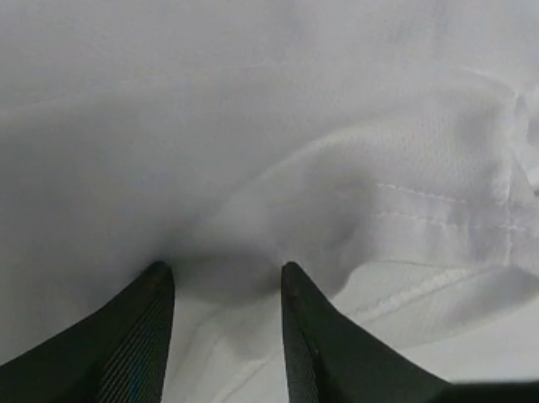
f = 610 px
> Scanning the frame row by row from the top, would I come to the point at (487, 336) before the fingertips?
no
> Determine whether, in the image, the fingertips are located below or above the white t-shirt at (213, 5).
below
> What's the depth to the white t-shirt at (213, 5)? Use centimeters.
12.3
